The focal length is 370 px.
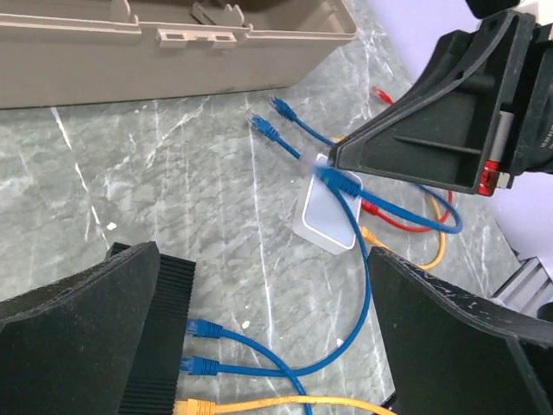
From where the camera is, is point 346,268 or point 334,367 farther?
point 346,268

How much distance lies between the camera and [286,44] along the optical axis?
36.3 cm

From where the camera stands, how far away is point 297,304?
36.7 cm

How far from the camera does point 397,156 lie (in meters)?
0.217

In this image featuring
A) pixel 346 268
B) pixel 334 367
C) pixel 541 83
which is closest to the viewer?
pixel 541 83

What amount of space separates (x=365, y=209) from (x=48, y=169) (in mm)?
335

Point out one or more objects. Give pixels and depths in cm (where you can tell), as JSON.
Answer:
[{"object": "yellow plug", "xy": [192, 405]}, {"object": "small white box", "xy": [328, 216], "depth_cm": 40.3}]

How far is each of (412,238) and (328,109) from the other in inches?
8.25

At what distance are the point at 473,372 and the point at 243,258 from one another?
29.4 cm

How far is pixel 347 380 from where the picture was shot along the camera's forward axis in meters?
0.362

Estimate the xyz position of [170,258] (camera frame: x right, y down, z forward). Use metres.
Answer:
(-0.082, 0.039, 0.290)

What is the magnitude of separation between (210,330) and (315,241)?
15.4 centimetres

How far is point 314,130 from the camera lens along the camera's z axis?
0.473 metres

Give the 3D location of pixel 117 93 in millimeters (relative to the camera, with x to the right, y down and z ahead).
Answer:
(-142, -101, 332)

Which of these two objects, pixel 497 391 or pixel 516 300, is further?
pixel 516 300

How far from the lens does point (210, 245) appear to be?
1.128 feet

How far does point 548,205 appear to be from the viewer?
0.619m

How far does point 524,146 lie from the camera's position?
0.206 metres
